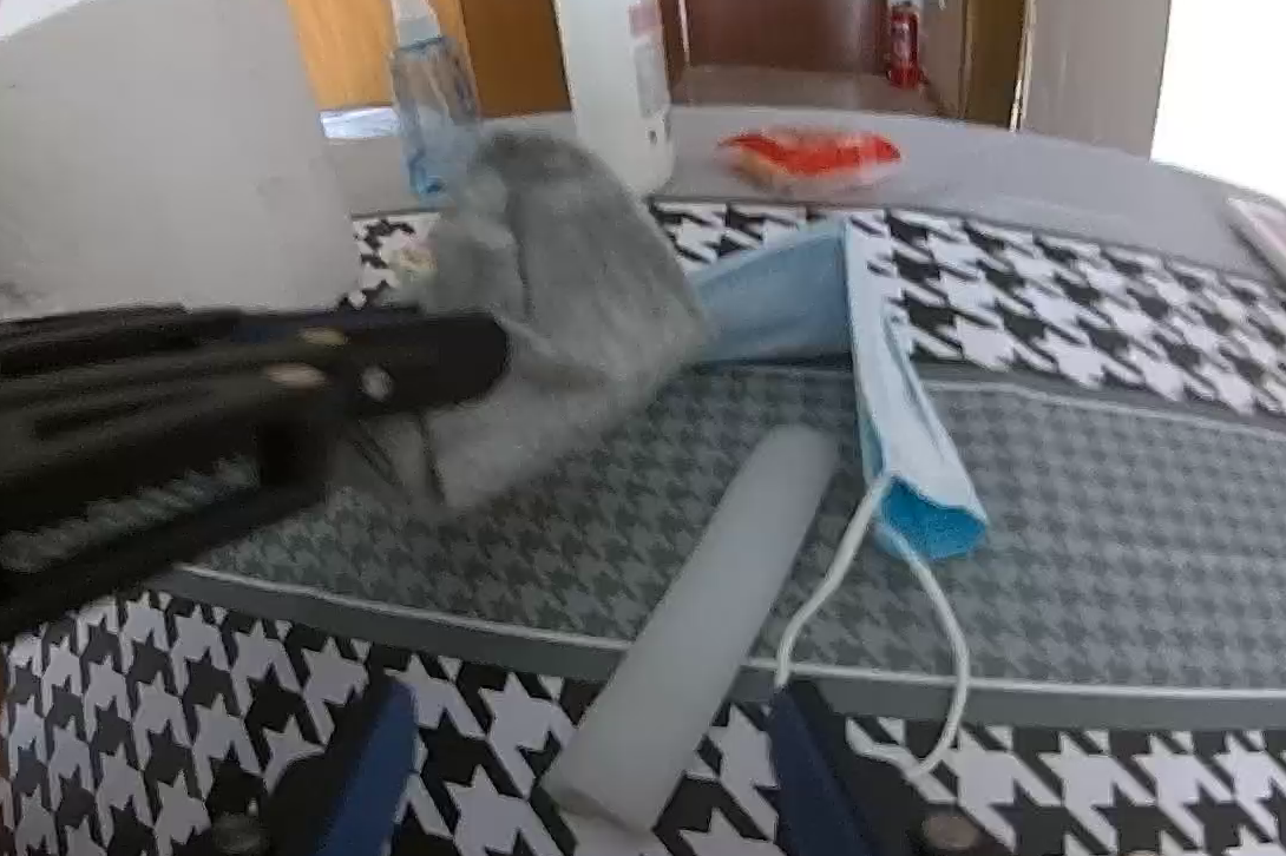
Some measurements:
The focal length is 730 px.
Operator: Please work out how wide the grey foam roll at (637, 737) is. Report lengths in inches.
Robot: 0.8 inches
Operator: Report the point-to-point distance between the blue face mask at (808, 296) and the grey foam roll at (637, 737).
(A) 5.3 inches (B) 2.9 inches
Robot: (A) 5.3 inches
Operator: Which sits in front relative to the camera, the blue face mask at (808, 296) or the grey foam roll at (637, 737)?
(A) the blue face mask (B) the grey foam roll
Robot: (B) the grey foam roll
